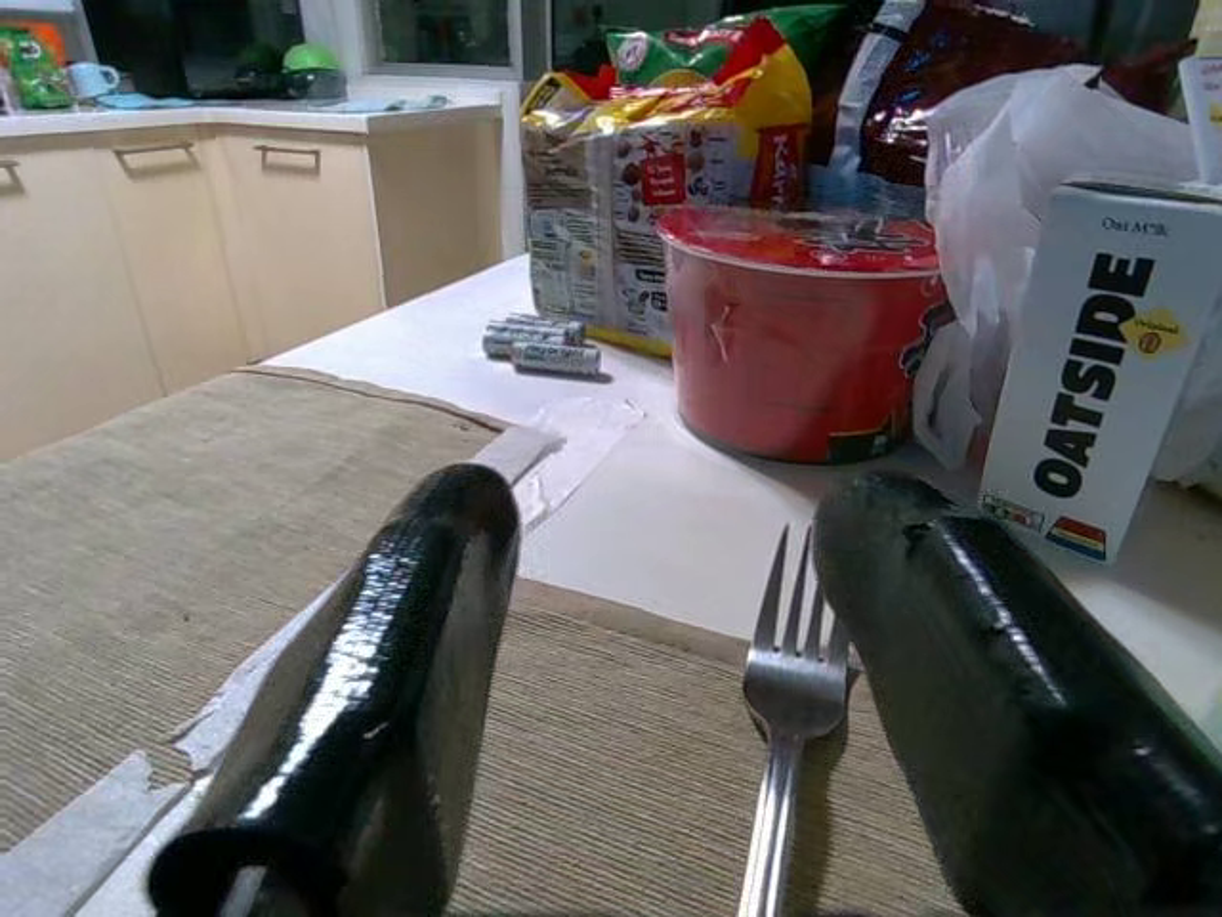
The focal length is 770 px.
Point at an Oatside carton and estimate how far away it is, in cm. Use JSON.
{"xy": [1127, 272], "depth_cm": 21.2}
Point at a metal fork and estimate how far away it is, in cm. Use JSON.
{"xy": [795, 688], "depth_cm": 19.7}
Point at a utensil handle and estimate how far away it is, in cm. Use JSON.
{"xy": [778, 788], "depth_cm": 17.1}
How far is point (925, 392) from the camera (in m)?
0.287
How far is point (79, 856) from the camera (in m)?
0.157
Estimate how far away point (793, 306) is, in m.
0.280
